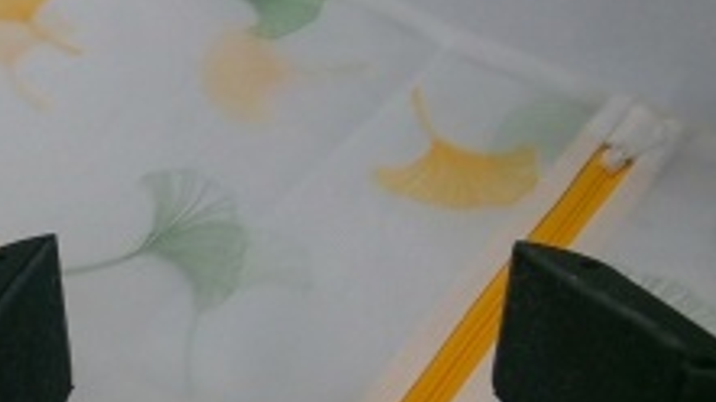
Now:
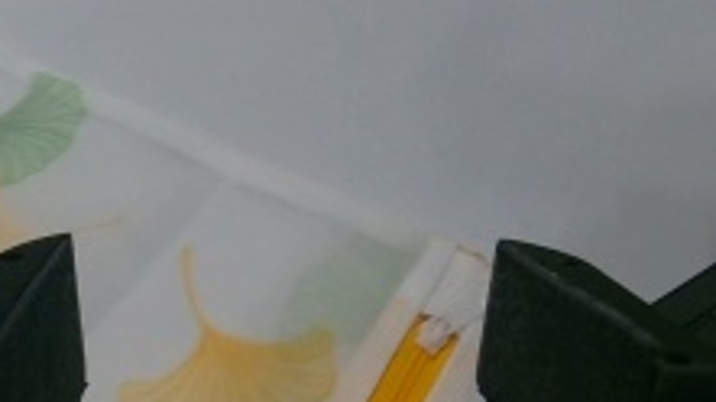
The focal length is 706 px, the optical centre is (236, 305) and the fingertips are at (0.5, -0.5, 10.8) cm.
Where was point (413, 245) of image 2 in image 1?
[597, 100]
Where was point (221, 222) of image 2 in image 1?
[442, 73]
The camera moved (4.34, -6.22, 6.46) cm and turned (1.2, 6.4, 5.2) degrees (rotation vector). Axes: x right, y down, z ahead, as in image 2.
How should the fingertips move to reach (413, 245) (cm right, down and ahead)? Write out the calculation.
Same point in image 1: (597, 100)
Lens distortion: small
Without the rotation = (597, 100) rotated by (-1.2, -6.4, -5.2) degrees = (483, 98)
Shift in y = 98 - 245 = -147 px
Pixels from centre = 98 - 305 = -207 px
Depth = (focal length × move down - pixels from centre × move ahead) / shift = (706 × (-6.22) - (-207) × 6.46) / (-147) = (-4391.32 - (-1337.22)) / (-147) = -3054.1 / (-147) = 20.8 cm
Right of the camera = (x - centre x) × depth / focal length = (413 - 236) × 20.8 / 706 = 5.2 cm
Down from the camera = (y - centre y) × depth / focal length = (245 - 305) × 20.8 / 706 = -1.8 cm
Offset = (right, down, depth) - fingertips = (5.2, -1.8, 20.8) - (0.5, -0.5, 10.8) = (4.7, -1.3, 10.0) cm
Between the fingers? no
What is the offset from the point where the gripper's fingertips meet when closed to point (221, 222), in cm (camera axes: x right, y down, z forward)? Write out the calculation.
Same point in image 1: (442, 73)
Lens distortion: small
Without the rotation = (442, 73) rotated by (-1.2, -6.4, -5.2) degrees = (338, 81)
Shift in y = 81 - 222 = -141 px
Pixels from centre = 81 - 305 = -224 px
Depth = (focal length × move down - pixels from centre × move ahead) / shift = (706 × (-6.22) - (-224) × 6.46) / (-141) = (-4391.32 - (-1447.04)) / (-141) = -2944.28 / (-141) = 20.9 cm
Right of the camera = (x - centre x) × depth / focal length = (221 - 236) × 20.9 / 706 = -0.4 cm
Down from the camera = (y - centre y) × depth / focal length = (222 - 305) × 20.9 / 706 = -2.5 cm
Offset = (right, down, depth) - fingertips = (-0.4, -2.5, 20.9) - (0.5, -0.5, 10.8) = (-0.9, -2.0, 10.1) cm
Between the fingers? no
